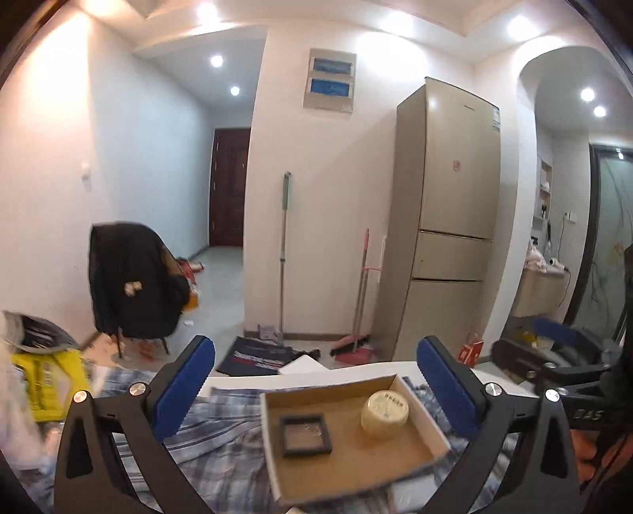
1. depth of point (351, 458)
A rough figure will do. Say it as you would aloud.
Twenty-seven centimetres.
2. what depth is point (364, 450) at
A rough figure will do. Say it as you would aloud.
Twenty-eight centimetres.
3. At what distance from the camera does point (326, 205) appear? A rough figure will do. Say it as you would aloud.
One hundred fifty-three centimetres.
